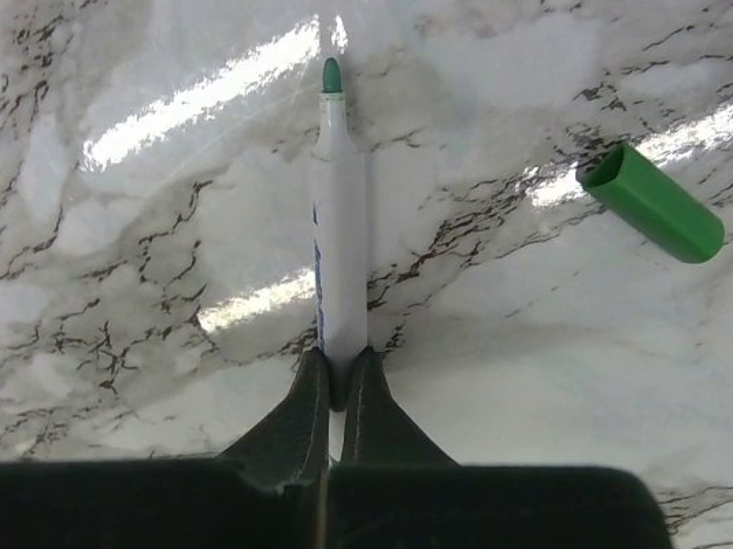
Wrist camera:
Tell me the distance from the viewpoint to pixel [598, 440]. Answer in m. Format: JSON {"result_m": 0.155}
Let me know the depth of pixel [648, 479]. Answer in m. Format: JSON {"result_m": 0.160}
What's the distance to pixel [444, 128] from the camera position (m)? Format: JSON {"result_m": 0.121}
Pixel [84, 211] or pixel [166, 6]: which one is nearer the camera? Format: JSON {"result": "pixel [166, 6]"}
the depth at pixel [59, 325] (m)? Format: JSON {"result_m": 0.158}
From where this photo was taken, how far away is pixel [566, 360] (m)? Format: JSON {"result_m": 0.144}
